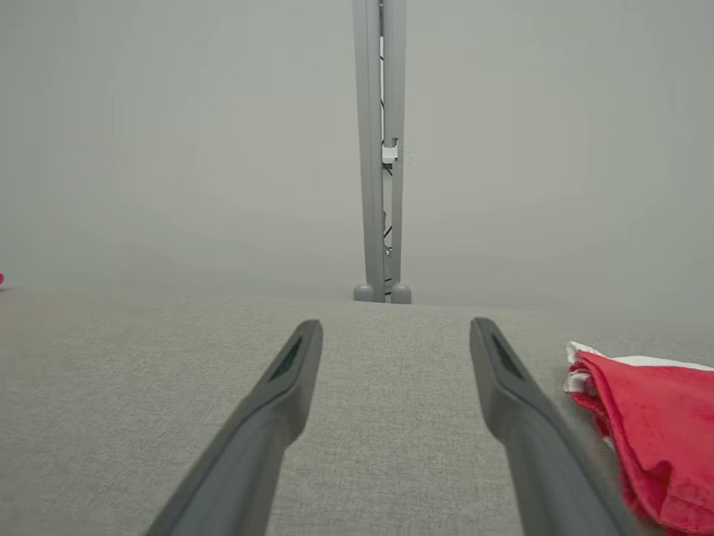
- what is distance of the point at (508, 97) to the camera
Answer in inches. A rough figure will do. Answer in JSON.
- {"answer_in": 21}
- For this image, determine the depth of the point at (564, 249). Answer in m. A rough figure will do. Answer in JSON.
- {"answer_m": 0.62}
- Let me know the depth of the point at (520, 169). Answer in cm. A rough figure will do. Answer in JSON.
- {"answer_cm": 58}
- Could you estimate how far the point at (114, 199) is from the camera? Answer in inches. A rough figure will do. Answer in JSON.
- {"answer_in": 29}
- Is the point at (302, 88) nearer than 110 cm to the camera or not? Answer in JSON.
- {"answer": true}
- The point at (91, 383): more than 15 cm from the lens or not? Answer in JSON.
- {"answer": true}
